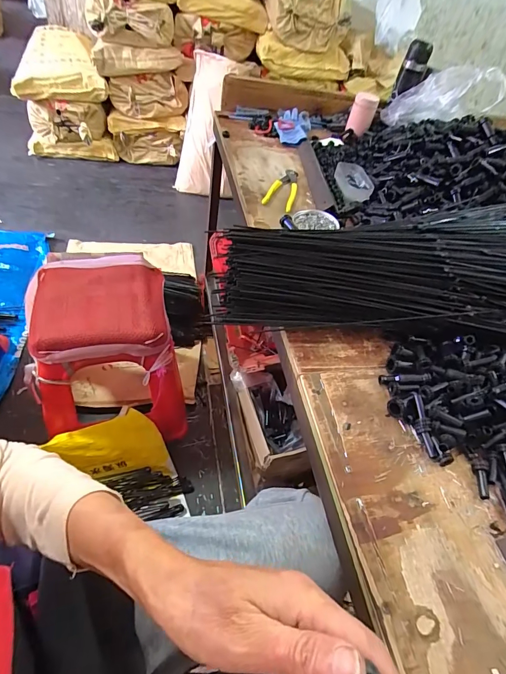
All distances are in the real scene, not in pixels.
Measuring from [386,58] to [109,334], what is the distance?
188.5cm

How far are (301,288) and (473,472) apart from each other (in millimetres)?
306

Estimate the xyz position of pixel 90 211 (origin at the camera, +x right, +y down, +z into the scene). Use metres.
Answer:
(-0.781, -0.604, 1.817)

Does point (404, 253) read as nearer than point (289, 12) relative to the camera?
Yes

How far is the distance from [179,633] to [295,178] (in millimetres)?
822

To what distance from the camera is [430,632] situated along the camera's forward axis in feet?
1.090

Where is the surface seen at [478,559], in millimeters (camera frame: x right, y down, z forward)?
(229, 225, 380)

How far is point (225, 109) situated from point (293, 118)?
0.633 ft

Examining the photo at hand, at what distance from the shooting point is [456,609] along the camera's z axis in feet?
1.141

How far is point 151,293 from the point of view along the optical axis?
0.908 m

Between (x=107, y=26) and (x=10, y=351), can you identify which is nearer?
(x=10, y=351)

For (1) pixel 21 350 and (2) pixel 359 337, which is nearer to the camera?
(2) pixel 359 337

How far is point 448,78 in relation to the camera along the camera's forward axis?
2.900ft

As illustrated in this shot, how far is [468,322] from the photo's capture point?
51.5 centimetres

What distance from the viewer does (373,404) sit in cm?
48.3

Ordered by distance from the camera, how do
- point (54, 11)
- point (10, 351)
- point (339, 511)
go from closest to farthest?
1. point (339, 511)
2. point (10, 351)
3. point (54, 11)

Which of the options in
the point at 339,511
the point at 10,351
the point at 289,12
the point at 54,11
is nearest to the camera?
the point at 339,511

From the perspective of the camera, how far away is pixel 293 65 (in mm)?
1732

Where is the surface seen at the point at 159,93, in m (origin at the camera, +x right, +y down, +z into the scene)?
(-0.479, -1.245, 1.928)

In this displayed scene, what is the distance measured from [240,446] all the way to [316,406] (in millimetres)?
646

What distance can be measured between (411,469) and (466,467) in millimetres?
71

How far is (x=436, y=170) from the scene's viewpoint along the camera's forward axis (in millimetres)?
777

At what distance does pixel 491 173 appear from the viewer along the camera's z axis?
2.453 ft
